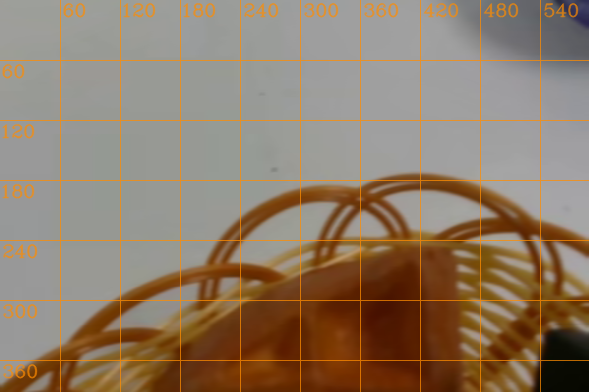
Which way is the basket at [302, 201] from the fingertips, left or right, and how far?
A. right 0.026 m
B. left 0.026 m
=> A.
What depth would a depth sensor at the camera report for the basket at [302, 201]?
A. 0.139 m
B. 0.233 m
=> B.
